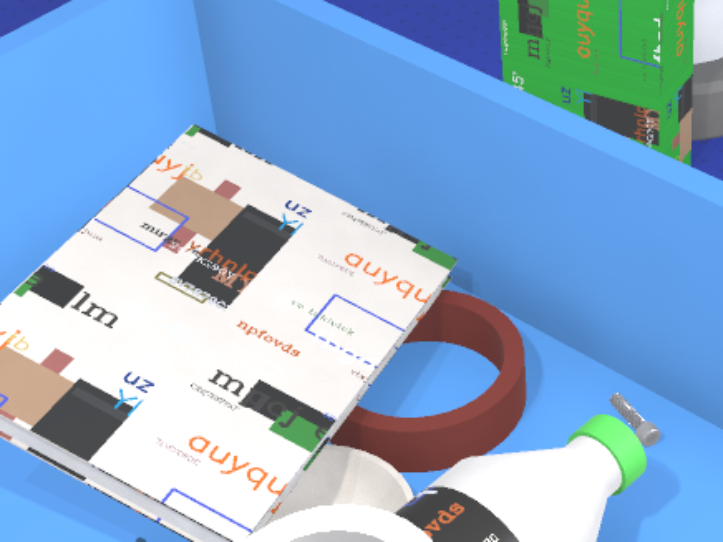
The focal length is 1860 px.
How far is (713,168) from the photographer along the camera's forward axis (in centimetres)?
93.5

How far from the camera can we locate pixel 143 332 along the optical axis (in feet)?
2.487

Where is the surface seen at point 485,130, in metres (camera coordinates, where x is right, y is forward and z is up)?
(0.053, 0.799, 0.061)

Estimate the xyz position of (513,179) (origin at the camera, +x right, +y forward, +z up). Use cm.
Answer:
(6.6, 80.2, 4.0)

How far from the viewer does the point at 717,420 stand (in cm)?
78.3

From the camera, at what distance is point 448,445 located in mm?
773

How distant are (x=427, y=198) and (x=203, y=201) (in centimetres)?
10.5

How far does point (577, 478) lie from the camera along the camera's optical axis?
27.38 inches

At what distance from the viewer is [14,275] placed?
90.6 cm

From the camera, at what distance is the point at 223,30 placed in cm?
91.2

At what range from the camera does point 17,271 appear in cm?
90.7

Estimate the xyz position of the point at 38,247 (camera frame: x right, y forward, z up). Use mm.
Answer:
(-155, 911, 11)

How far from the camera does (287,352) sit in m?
0.769
